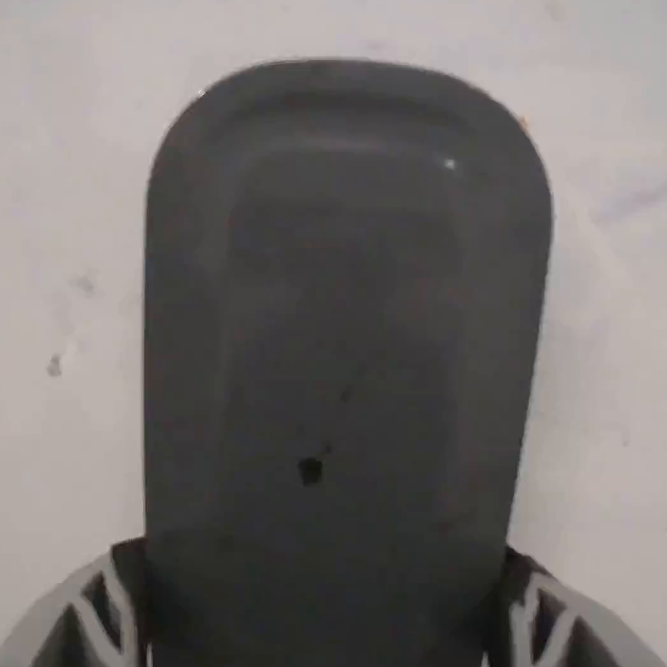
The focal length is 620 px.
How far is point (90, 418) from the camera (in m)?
0.126
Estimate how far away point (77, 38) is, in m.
0.106
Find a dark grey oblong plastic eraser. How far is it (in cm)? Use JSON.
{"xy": [350, 223], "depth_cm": 8.7}
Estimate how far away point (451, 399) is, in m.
0.094
